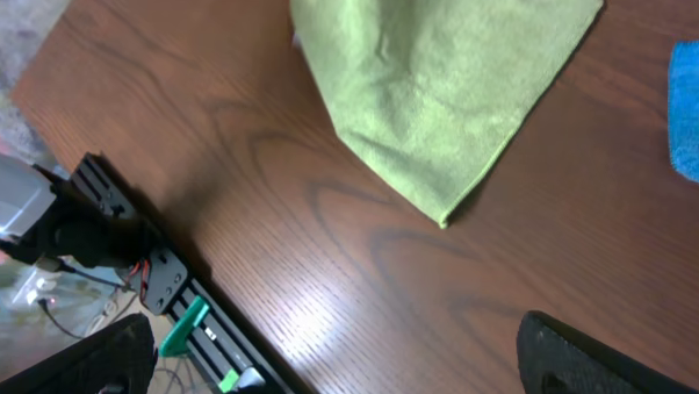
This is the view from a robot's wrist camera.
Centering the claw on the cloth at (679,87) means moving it 29 cm to the right and 3 cm up.
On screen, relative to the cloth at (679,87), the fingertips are lower.
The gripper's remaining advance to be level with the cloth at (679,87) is 25 cm.
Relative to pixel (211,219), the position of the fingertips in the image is lower.
